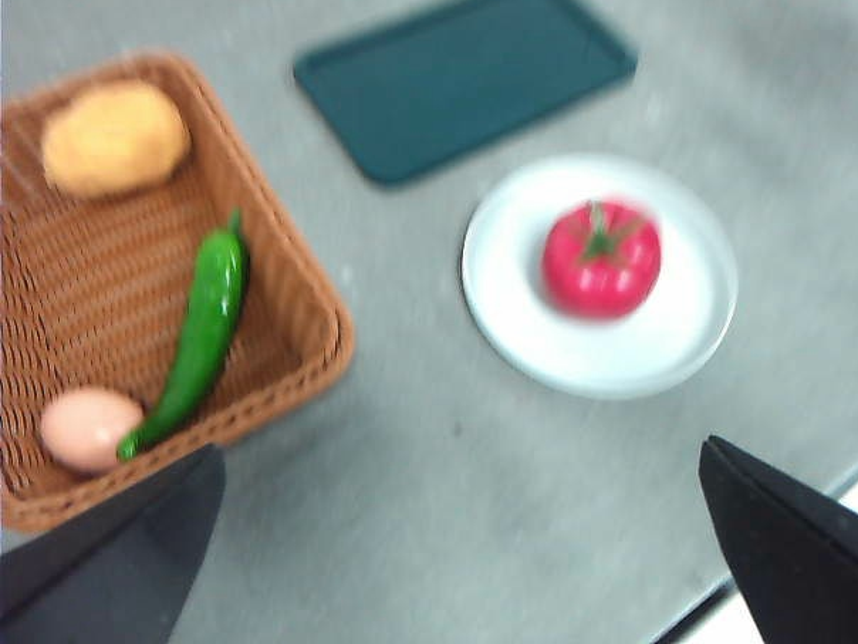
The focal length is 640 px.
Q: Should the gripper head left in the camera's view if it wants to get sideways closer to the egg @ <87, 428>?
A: Yes
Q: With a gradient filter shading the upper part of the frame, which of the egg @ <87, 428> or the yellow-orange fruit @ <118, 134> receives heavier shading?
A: The yellow-orange fruit
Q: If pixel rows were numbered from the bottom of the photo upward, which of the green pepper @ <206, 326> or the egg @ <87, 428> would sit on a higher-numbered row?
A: The green pepper
